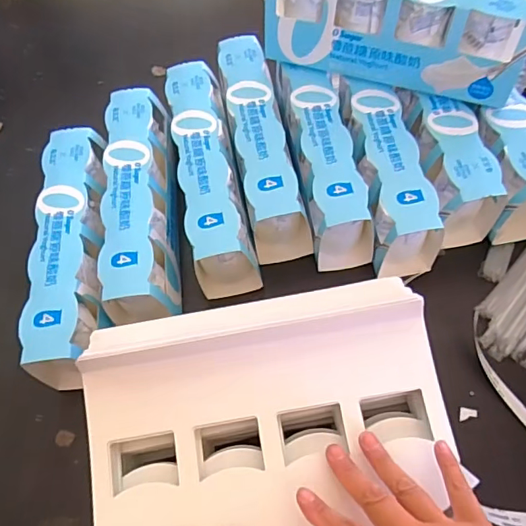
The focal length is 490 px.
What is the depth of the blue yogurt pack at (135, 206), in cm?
55.3
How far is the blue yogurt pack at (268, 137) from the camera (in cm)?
58.6
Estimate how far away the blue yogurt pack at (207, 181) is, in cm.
57.1
